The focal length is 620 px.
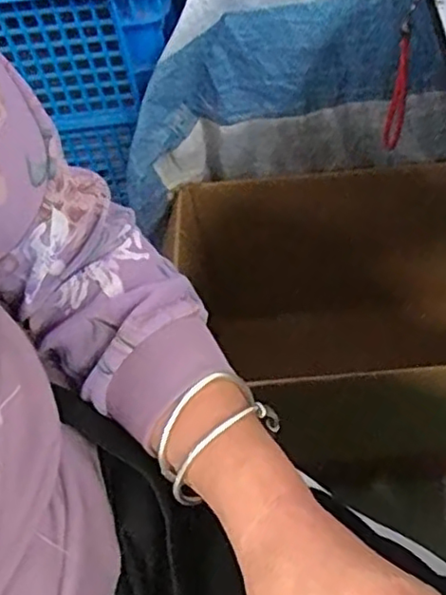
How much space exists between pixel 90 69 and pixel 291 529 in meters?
0.532

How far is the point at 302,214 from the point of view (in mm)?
863

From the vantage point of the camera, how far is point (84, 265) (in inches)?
14.46

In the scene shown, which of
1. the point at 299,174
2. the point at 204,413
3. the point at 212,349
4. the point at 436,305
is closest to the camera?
the point at 204,413

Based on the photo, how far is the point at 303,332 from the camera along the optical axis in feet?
3.063

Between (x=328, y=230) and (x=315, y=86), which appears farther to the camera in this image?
(x=328, y=230)

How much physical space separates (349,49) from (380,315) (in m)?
0.388

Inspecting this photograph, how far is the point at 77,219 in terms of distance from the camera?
0.350 m

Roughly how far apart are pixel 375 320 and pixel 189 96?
1.355 ft

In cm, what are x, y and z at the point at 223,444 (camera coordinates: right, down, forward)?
(0.1, 7.3, 30.9)

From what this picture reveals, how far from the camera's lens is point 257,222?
89.8 centimetres

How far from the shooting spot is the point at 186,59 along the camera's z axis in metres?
0.625

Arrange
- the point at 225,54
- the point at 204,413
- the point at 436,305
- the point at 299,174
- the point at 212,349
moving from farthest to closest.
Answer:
the point at 436,305, the point at 299,174, the point at 225,54, the point at 212,349, the point at 204,413

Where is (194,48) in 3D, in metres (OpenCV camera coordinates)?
(-0.026, -0.242, 0.619)

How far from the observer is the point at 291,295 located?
92.4 centimetres

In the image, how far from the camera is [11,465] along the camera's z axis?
0.304m

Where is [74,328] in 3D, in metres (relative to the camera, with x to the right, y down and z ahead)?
(-0.082, 0.018, 0.364)

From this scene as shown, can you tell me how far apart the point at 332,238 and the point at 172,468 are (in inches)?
22.84

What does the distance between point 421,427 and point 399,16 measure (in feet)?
1.466

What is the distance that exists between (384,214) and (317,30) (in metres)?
0.281

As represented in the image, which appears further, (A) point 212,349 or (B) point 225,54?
(B) point 225,54

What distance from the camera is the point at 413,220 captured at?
788mm
